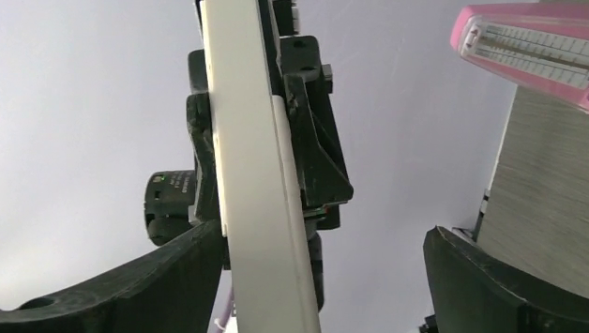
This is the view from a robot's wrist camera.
<question>If you measured straight from the spot at x=492, y=219 to the spot at x=445, y=143 with a ruler, what would you get?</question>
<answer>Approximately 15.2 cm.</answer>
<question>Is it more than 40 cm from the camera to the spot at x=384, y=226? (yes/no)</question>
<answer>yes</answer>
<question>Does the spot at x=355, y=191 sit beyond the 100 cm mark from the camera? (yes/no)</question>
<answer>no</answer>
<question>Camera distance of the spot at x=483, y=148?</question>
<answer>About 67.7 cm.</answer>
<question>the depth at the spot at x=492, y=219?</question>
<answer>Estimated at 59.7 cm.</answer>
<question>distance from camera to the spot at x=445, y=143?</question>
<answer>It's about 67.5 cm away.</answer>
<question>I need to know: is the spot at x=331, y=18 nearer the camera than the spot at x=556, y=268 is? (yes/no)</question>
<answer>no</answer>
<question>Kindly provide the distance between the spot at x=355, y=191 and the spot at x=384, y=226.</question>
<answer>My estimate is 8.5 cm.</answer>
